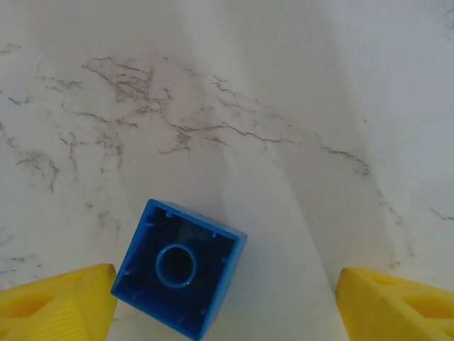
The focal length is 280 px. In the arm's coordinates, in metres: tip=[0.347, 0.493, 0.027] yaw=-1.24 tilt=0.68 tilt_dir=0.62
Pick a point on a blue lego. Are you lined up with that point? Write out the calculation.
Blue lego: pixel (181, 268)
Where the gripper would land if it went straight down: (228, 280)
Gap right in the image: about -0.014 m
Gap up in the image: about 0.004 m
Image right, in the arm's axes = (cos(yaw), sin(yaw)) = (cos(-1.24), sin(-1.24)) = (0.325, -0.946)
Image up, in the arm's axes = (-sin(yaw), cos(yaw)) = (0.946, 0.325)
Move = gap right * image right + gap up * image up = -0.014 * (0.325, -0.946) + 0.004 * (0.946, 0.325) = (-0.001, 0.015) m
Goal = tip + move = (0.347, 0.493) + (-0.001, 0.015) = (0.346, 0.508) m
Length of the move = sqrt((-0.001)^2 + 0.015^2) = 0.015 m
Lined up (within 0.02 m)? 0.015 < 0.02, so yes
